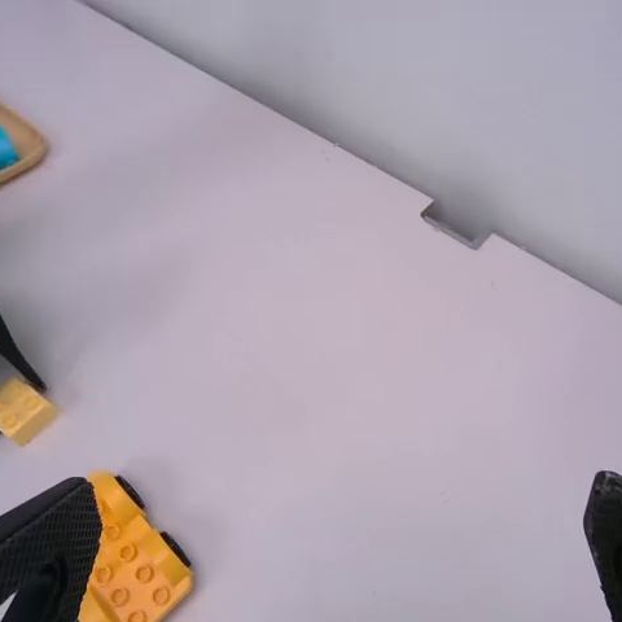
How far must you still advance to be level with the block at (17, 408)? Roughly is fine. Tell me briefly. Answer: 8 in from the fingertips.
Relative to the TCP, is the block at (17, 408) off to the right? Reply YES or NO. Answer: NO
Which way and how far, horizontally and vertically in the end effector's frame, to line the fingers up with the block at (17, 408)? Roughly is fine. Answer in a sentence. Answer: Shift 9 in left and 5 in down.
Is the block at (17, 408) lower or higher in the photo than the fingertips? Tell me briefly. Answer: The block at (17, 408) is higher in the photo.
